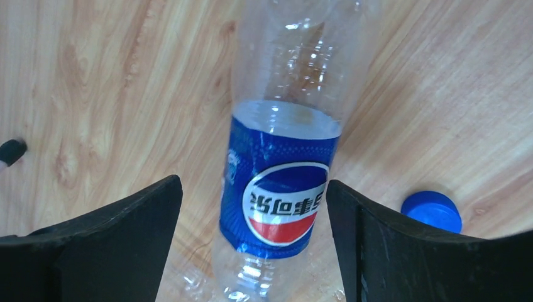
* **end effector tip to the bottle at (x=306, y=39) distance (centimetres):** 8.8
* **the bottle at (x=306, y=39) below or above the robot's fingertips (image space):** above
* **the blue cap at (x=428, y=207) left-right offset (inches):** right: 3.9
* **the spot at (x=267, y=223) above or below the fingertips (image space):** below
